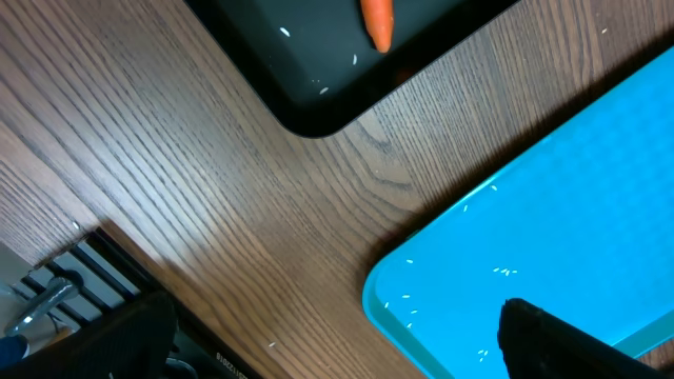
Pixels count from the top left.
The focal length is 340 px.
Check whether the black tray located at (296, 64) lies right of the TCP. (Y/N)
N.
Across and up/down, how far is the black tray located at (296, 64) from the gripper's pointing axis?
Left 2.5cm / up 4.9cm.
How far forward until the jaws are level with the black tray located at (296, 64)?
15.3cm.
